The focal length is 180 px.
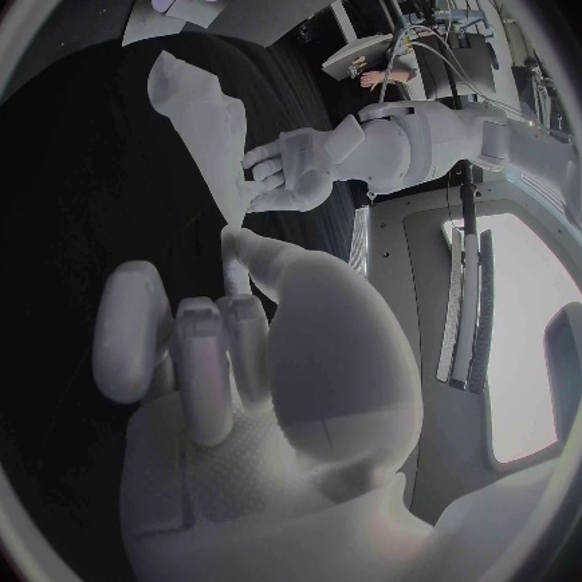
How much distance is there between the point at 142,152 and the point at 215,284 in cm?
42.7

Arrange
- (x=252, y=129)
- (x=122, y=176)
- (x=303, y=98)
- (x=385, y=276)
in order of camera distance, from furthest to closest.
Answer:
1. (x=385, y=276)
2. (x=303, y=98)
3. (x=252, y=129)
4. (x=122, y=176)

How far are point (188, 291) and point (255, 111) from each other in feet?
2.727

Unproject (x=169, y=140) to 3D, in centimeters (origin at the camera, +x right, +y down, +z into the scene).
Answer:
(-39.2, -39.6, 43.2)

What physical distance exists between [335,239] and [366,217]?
134.7 cm

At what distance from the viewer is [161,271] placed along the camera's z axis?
17.07 inches

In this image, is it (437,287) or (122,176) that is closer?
(122,176)

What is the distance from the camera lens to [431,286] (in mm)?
1552

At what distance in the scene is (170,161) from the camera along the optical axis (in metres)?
0.445

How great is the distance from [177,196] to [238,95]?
0.578m

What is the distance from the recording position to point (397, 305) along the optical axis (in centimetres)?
166.5

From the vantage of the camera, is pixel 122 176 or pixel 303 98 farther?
pixel 303 98

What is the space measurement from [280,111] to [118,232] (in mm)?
1140

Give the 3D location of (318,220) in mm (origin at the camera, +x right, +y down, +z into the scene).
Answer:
(218, -437, 1375)

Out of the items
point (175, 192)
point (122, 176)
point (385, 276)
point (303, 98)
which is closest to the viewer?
point (122, 176)

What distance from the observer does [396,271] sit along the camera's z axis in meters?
1.887

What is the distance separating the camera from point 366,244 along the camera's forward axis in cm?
230.9

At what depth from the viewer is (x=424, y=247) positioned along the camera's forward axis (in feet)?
5.963

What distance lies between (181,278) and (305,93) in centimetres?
184.2

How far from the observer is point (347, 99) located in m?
1.789

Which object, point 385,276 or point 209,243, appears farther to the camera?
point 385,276

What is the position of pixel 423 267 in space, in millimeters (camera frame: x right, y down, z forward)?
(1450, -191, 1709)

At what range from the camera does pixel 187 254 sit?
0.507 metres
